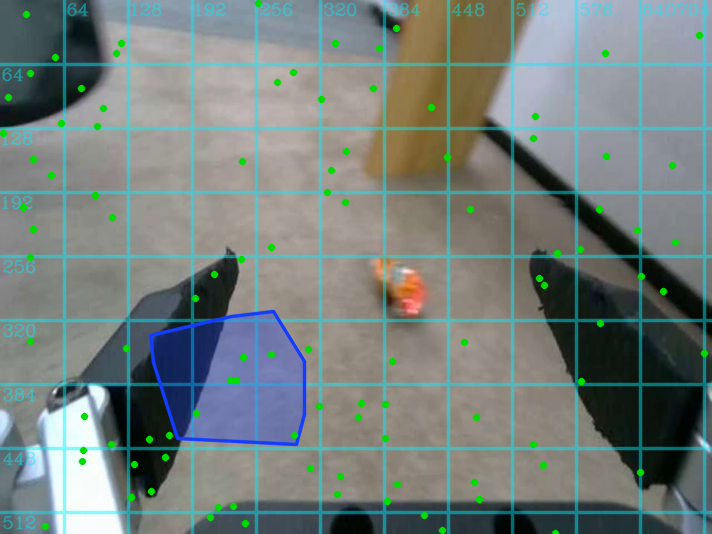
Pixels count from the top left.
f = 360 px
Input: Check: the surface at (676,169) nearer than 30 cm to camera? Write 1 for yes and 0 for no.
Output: 0
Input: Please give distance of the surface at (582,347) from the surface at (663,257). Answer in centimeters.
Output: 97.6
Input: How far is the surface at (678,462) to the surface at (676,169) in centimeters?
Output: 97.7
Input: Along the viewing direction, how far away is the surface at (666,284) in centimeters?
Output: 81.6
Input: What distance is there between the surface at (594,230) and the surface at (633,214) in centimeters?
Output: 8.2
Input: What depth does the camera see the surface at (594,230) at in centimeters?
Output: 89.9
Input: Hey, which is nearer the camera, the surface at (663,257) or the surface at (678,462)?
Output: surface at (678,462)
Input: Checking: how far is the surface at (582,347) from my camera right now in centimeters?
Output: 9.8
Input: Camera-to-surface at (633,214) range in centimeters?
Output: 85.3
